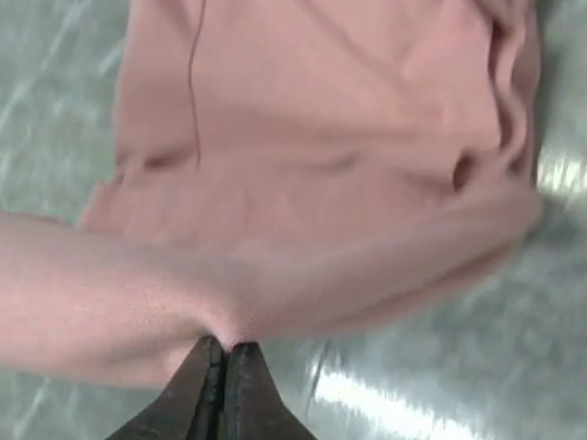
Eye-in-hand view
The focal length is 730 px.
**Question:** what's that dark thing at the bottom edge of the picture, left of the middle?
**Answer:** it looks like the black tips of the gripper, pinching what's in front of them.

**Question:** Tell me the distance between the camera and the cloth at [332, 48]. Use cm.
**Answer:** 36.4 centimeters.

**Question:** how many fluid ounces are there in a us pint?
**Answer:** there are 16 us fluid ounces in a us pint.

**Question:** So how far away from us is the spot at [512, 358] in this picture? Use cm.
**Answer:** 31.6 centimeters.

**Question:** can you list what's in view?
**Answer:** pink fabric, black gripper fingers, shiny grey-green surface

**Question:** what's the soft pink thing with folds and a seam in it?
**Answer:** a piece of fabric, maybe a garment

